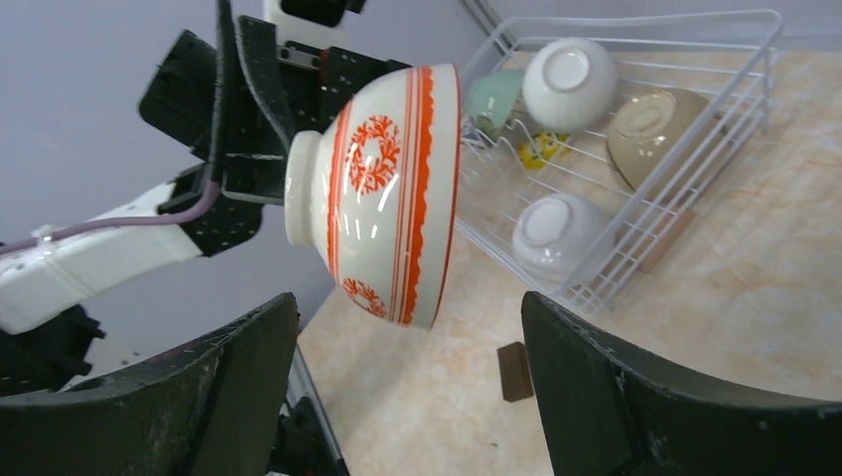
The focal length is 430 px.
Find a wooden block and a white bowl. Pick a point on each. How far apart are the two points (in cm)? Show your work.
Wooden block: at (515, 379), depth: about 45.9 cm
White bowl: at (571, 71), depth: about 49.9 cm
Offset in the image plane: about 35.4 cm
Depth offset = 49.9 - 45.9 = 4.0 cm
Straight-line distance = sqrt(offset in the image plane^2 + depth offset^2) = sqrt(35.4^2 + 4.0^2) = 35.6 cm
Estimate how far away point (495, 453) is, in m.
0.446
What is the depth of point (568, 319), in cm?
11.3
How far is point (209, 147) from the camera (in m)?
0.319
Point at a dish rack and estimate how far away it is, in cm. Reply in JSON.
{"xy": [685, 30], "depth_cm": 54.6}
